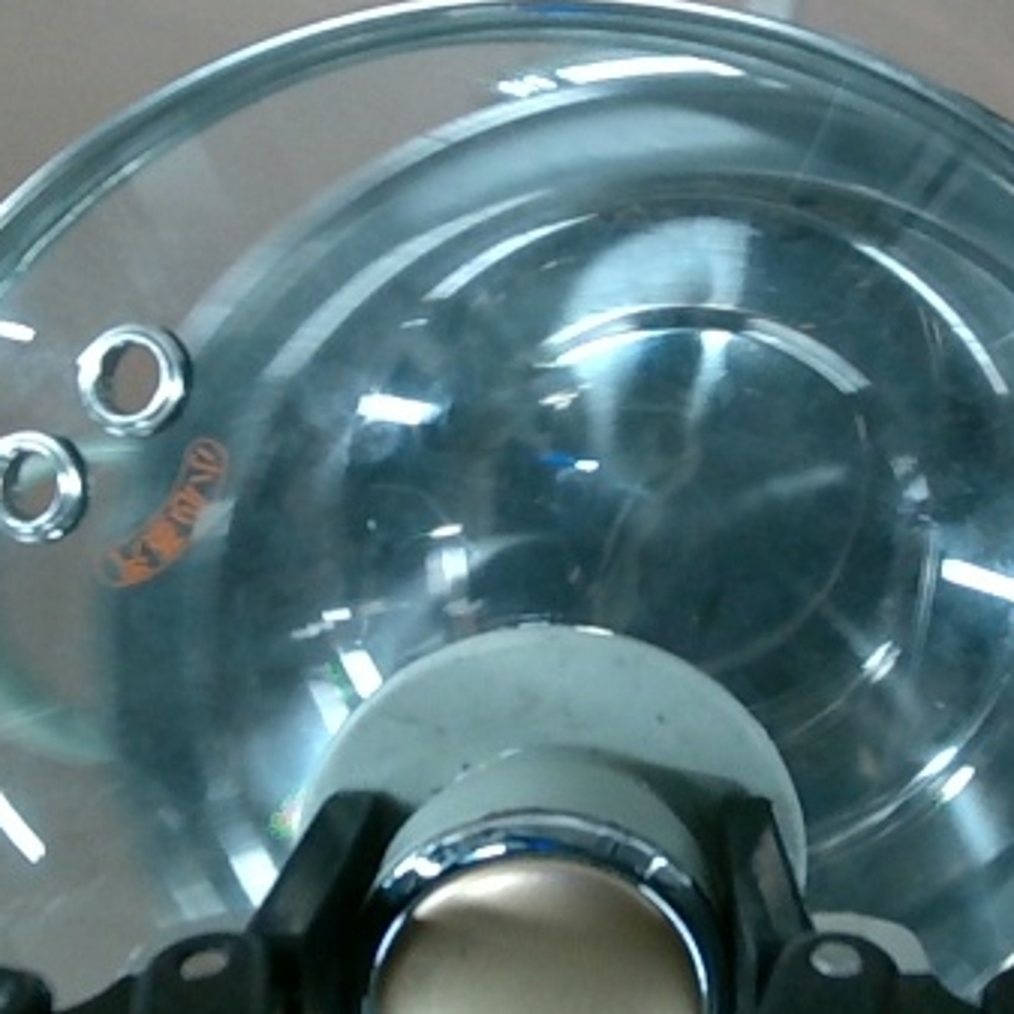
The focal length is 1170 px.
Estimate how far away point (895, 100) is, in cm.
18.9
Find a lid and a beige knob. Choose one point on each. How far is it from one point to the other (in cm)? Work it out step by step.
Lid: at (666, 326), depth ≈ 25.5 cm
Beige knob: at (534, 997), depth ≈ 13.1 cm
Difference across the image ≈ 8.7 cm
Depth difference = 25.5 - 13.1 = 12.4 cm
Distance = √(difference across the image² + depth difference²) = √(8.7² + 12.4²) = 15.1 cm
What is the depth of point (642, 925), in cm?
13.0
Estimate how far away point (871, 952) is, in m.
0.12
